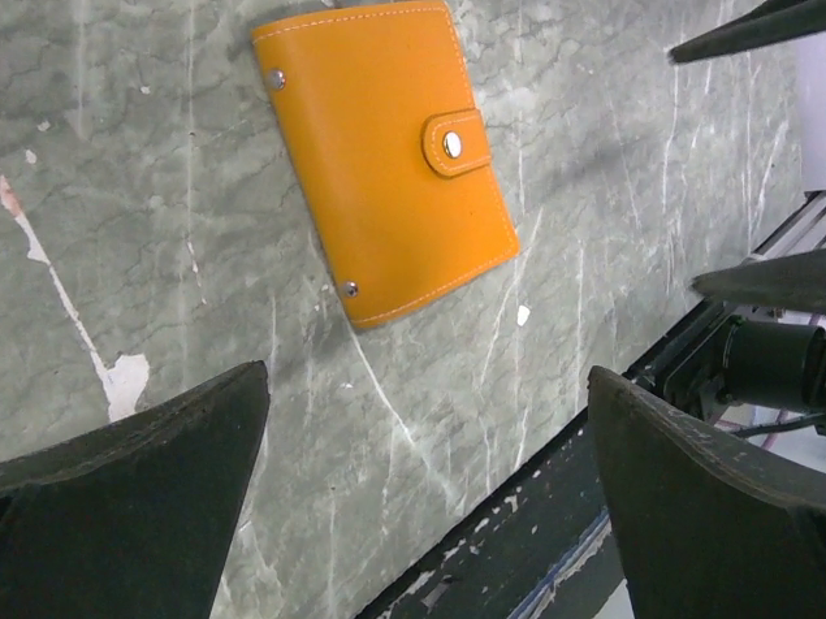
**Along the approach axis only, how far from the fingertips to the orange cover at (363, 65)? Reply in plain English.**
The fingertips would come level with the orange cover at (363, 65) after a forward move of 10 cm.

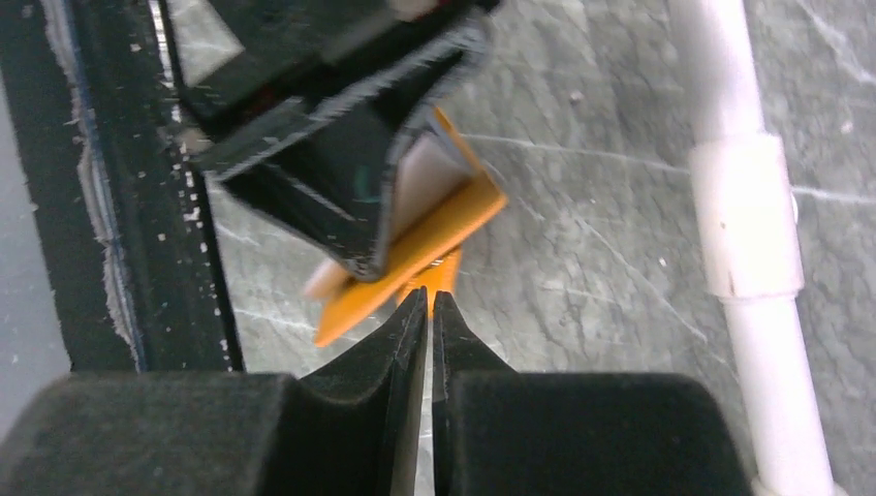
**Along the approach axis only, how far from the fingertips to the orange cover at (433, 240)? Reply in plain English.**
The fingertips would come level with the orange cover at (433, 240) after a forward move of 4 cm.

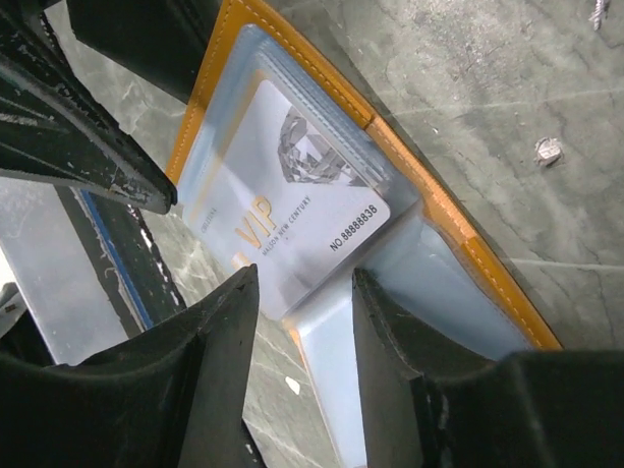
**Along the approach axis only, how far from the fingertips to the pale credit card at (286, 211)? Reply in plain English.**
The fingertips would come level with the pale credit card at (286, 211) after a forward move of 2 cm.

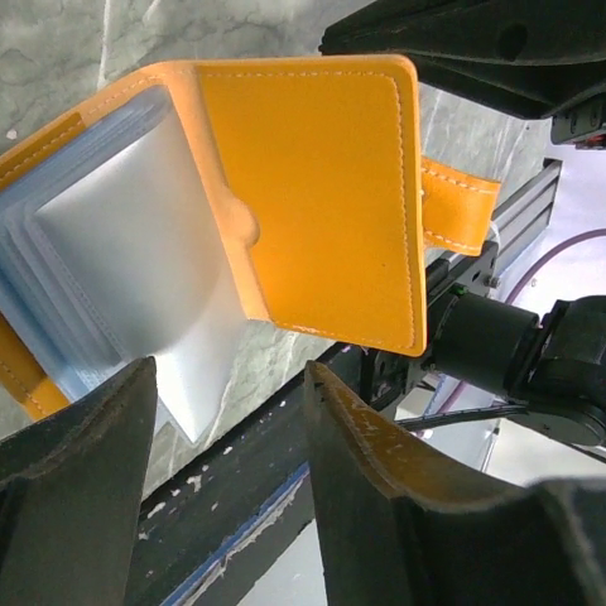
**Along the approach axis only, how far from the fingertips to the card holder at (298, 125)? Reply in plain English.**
The fingertips would come level with the card holder at (298, 125) after a forward move of 4 cm.

